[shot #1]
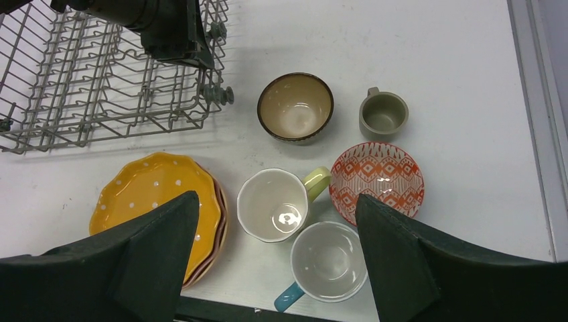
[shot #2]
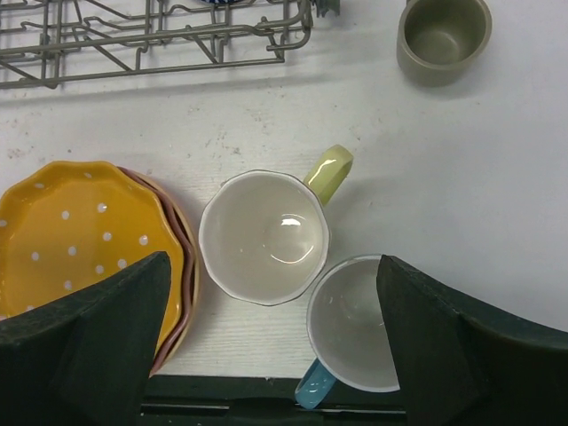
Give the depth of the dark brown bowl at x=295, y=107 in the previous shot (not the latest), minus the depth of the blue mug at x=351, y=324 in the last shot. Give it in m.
0.226 m
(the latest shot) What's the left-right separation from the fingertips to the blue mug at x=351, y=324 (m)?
Right: 0.049 m
